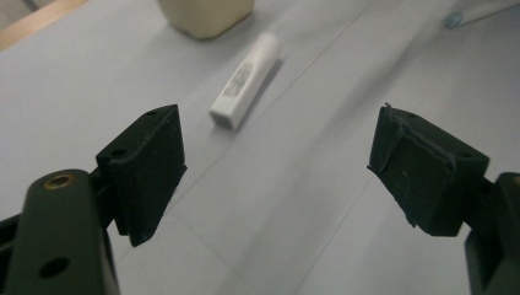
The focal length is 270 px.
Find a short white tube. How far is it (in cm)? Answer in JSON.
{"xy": [232, 103], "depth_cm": 19.3}
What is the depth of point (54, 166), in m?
0.205
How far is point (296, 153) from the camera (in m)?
0.190
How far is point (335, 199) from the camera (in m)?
0.169
